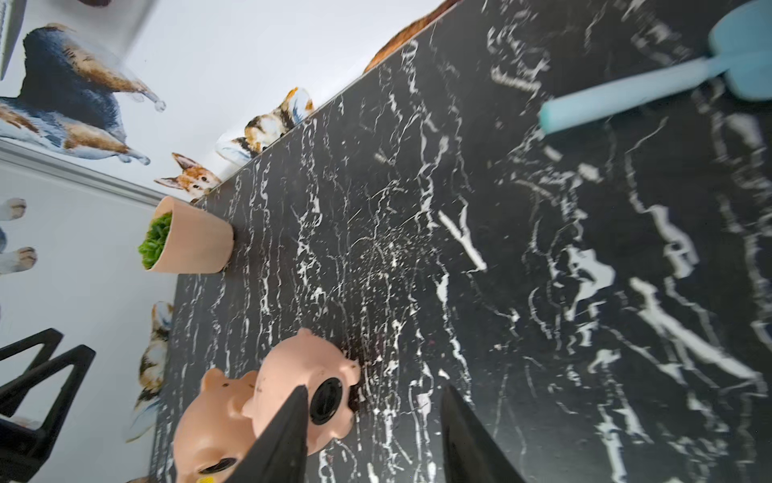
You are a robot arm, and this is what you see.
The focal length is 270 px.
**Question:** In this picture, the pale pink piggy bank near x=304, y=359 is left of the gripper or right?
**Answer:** Left.

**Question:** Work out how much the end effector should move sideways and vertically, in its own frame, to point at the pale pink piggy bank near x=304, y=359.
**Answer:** Left: 2.9 in; down: 5.3 in.

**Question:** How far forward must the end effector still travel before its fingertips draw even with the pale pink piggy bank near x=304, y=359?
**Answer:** Around 5.3 in.

